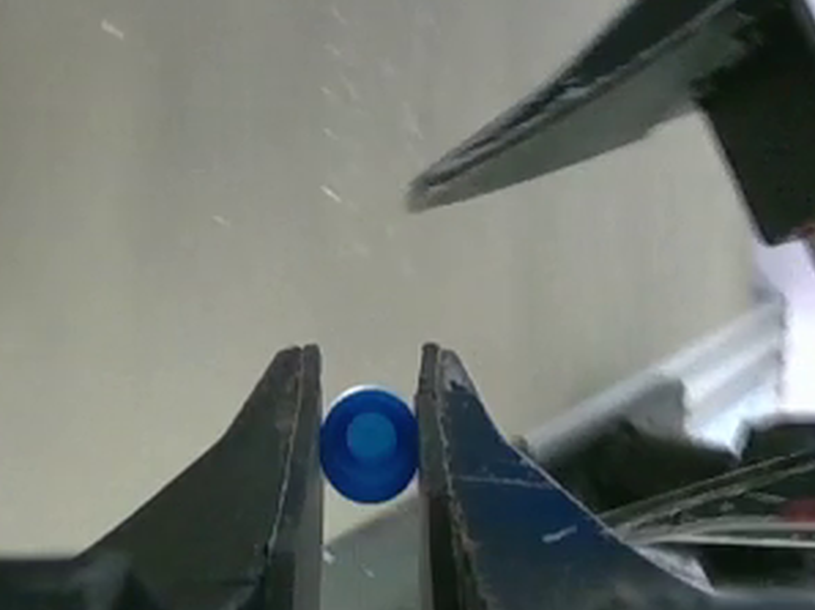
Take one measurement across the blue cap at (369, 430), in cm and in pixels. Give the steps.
Real span ≈ 1.4 cm
Endpoints: (369, 387), (369, 501)
Span in the image = 501 - 387 = 114 px
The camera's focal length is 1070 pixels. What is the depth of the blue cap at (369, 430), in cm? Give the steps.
Depth = focal length * real span / span in the image = 1070 * 1.4 / 114 = 13.1 cm
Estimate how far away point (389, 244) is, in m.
0.42
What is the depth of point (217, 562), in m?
0.08
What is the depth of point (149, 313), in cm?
32.8
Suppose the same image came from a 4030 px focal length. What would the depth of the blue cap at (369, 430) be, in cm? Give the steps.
Depth = focal length * real span / span in the image = 4030 * 1.4 / 114 = 49.5 cm
